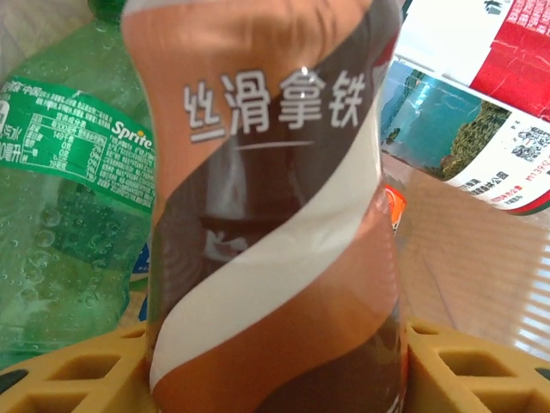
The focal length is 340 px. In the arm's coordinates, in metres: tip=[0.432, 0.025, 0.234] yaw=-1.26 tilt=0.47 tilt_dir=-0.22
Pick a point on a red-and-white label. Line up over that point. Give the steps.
Red-and-white label: at (481, 112)
Spot straight below the gripper: (278, 332)
Error right in the picture ≈ 0.057 m
Error up in the picture ≈ 0.059 m
Picture right, in the arm's axes = (cos(yaw), sin(yaw)) = (cos(-1.26), sin(-1.26)) = (0.306, -0.952)
Picture up, in the arm's axes = (-sin(yaw), cos(yaw)) = (0.952, 0.306)
Move = error right × picture right + error up × picture up = 0.057 × (0.306, -0.952) + 0.059 × (0.952, 0.306) = (0.074, -0.036) m
New position = tip + move = (0.432, 0.025) + (0.074, -0.036) = (0.506, -0.011) m
Distance to move = √(0.074² + (-0.036)²) = 0.082 m
Lined up already (within 0.02 m)? 0.082 ≥ 0.02, so no
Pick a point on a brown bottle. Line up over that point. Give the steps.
Brown bottle: at (275, 198)
Spot straight below the gripper: (278, 332)
Error right in the picture ≈ -0.008 m
Error up in the picture ≈ 0.037 m
Picture right, in the arm's axes = (cos(yaw), sin(yaw)) = (cos(-1.26), sin(-1.26)) = (0.306, -0.952)
Picture up, in the arm's axes = (-sin(yaw), cos(yaw)) = (0.952, 0.306)
Move = error right × picture right + error up × picture up = -0.008 × (0.306, -0.952) + 0.037 × (0.952, 0.306) = (0.033, 0.019) m
New position = tip + move = (0.432, 0.025) + (0.033, 0.019) = (0.465, 0.044) m
Distance to move = √(0.033² + 0.019²) = 0.038 m
Lined up already (within 0.02 m)? 0.038 ≥ 0.02, so no
